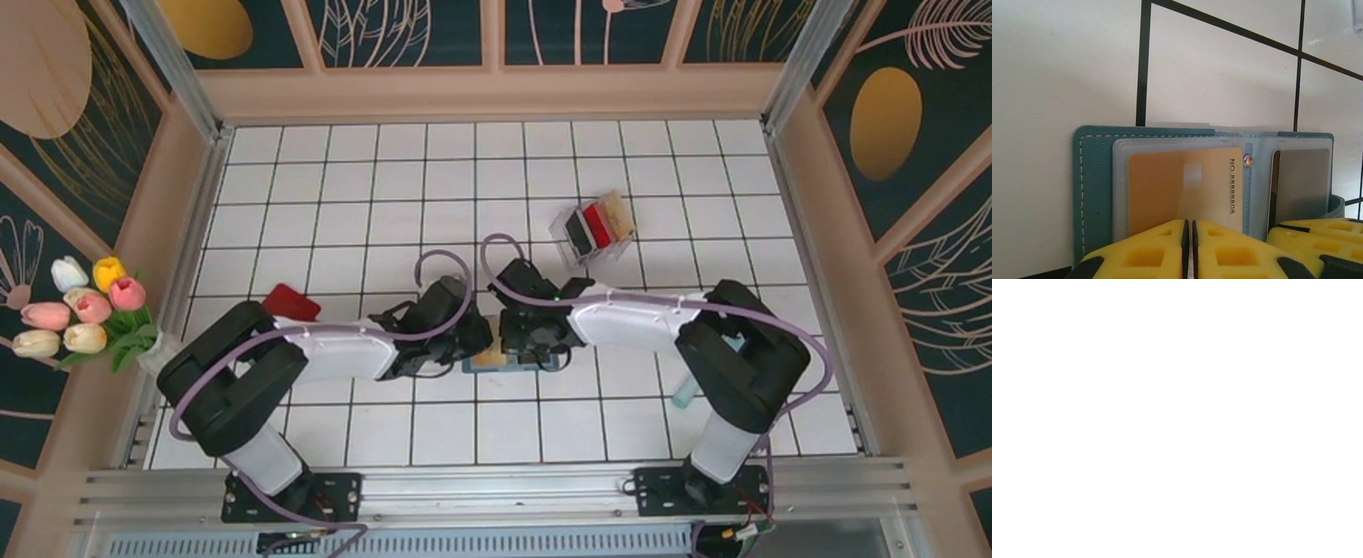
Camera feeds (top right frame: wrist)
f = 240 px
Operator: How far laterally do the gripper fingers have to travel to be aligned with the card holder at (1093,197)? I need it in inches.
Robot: Around 1.3 in to the left.
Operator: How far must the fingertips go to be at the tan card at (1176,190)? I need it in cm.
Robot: 1.6 cm in a straight line.
